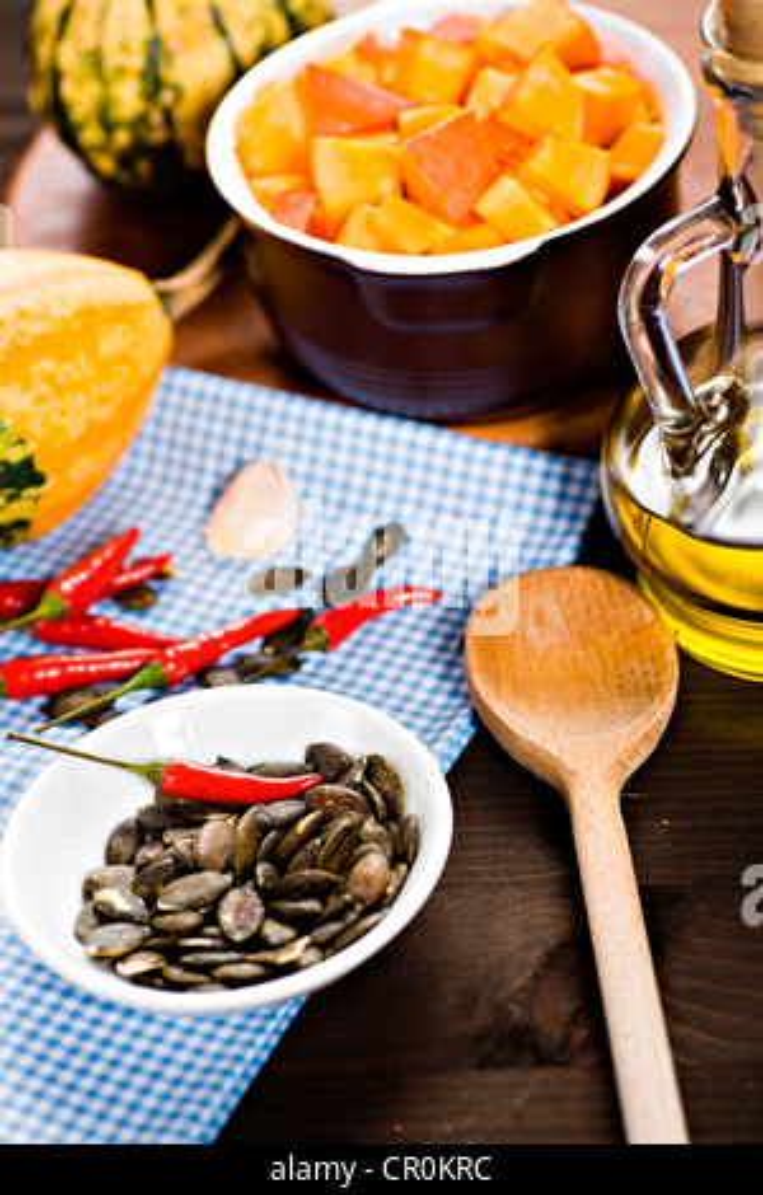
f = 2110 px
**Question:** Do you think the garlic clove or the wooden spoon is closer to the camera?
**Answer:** the wooden spoon

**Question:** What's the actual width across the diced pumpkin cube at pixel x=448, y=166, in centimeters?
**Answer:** about 3.3 centimetres

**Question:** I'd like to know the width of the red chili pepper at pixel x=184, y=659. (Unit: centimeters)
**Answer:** about 1.1 centimetres

